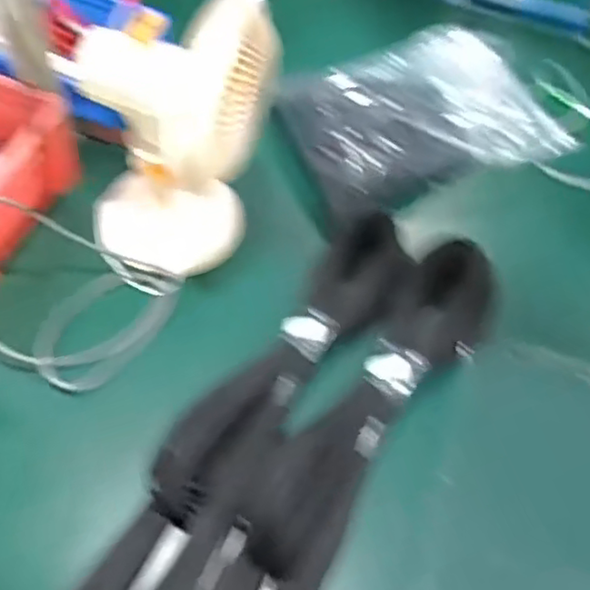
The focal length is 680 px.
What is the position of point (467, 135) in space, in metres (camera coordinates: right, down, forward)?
(0.243, -0.224, 0.954)

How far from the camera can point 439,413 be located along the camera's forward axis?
2.494ft

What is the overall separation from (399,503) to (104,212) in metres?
0.501

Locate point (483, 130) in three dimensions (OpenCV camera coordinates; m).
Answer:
(0.260, -0.227, 0.935)

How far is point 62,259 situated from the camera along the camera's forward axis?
86.3 centimetres

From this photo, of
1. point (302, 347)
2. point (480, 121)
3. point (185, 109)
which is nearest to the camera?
point (185, 109)

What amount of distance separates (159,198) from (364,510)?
1.489 feet

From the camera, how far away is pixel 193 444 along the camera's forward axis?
2.278 ft

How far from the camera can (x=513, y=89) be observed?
96.5 centimetres

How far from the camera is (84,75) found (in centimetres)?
71.9

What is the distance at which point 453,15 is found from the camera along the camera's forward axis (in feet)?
4.099

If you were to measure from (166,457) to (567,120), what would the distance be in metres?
0.782

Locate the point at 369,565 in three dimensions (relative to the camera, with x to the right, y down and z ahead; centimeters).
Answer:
(7.4, 26.8, 68.9)

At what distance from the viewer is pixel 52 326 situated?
0.794m

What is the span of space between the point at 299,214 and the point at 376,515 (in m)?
0.417

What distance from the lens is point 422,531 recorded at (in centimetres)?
72.6

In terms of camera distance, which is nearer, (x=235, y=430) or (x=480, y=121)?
(x=235, y=430)

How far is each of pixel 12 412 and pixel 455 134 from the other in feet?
2.248

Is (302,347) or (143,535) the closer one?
(143,535)

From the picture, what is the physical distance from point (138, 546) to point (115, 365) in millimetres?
207

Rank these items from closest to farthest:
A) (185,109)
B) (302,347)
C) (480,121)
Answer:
(185,109) → (302,347) → (480,121)

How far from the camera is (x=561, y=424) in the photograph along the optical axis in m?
0.817

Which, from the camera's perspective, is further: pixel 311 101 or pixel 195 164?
pixel 311 101
